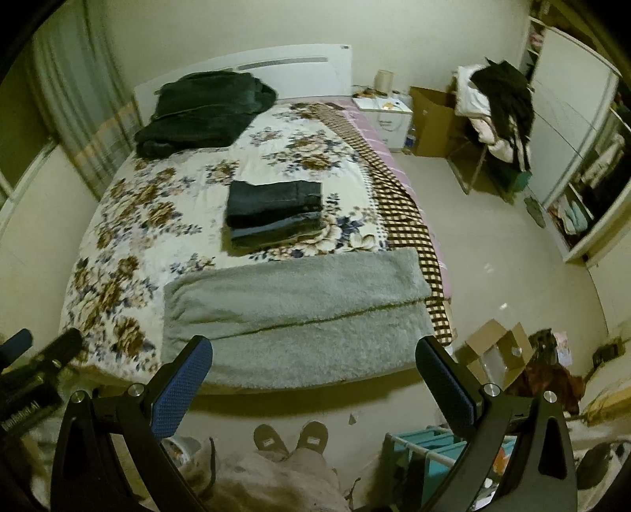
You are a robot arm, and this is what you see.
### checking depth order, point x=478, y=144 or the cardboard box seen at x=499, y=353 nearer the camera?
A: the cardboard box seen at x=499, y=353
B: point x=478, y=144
A

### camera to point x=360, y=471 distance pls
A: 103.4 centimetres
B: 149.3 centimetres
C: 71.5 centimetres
C

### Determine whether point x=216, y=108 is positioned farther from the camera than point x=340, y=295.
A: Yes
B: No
A

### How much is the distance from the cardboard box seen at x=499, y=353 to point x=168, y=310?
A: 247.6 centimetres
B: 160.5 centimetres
B

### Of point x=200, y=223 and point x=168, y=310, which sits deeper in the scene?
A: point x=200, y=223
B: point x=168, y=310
A

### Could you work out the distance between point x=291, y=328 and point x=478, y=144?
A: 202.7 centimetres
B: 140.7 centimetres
A

